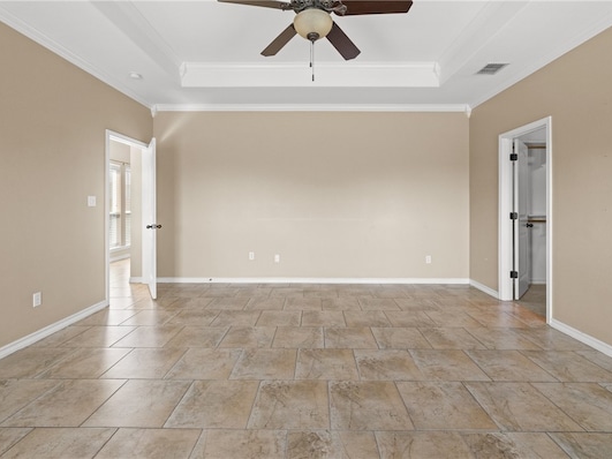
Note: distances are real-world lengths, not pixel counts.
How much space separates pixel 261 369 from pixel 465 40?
12.9ft

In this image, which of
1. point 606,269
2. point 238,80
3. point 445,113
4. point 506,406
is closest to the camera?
point 506,406

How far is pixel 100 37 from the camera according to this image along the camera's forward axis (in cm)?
328

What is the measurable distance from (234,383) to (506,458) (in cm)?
163

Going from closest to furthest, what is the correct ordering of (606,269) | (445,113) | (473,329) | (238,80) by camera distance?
(606,269), (473,329), (238,80), (445,113)

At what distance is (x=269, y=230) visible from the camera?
5.52 meters

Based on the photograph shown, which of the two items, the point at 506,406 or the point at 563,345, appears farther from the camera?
the point at 563,345

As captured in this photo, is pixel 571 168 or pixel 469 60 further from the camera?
pixel 469 60

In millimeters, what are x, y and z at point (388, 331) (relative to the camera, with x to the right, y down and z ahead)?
(822, 1006, 3321)

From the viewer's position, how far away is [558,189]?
333cm

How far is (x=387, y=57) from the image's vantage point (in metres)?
4.28

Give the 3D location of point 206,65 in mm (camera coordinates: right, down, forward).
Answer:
(-1318, -2190, 4526)

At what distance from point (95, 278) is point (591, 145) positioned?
5.30m

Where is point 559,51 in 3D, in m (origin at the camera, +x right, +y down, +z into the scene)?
(2.51, -1.76, 3.29)

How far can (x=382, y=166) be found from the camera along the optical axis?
215 inches

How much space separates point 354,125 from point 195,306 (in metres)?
3.62

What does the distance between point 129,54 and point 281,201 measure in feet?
9.09

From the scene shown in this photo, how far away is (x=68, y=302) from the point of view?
11.8ft

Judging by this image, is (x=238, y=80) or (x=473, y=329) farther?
(x=238, y=80)

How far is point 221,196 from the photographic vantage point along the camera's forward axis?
217 inches

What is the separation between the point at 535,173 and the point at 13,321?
701cm

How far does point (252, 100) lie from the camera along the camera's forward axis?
17.0ft

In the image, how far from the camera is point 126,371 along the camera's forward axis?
2539 millimetres
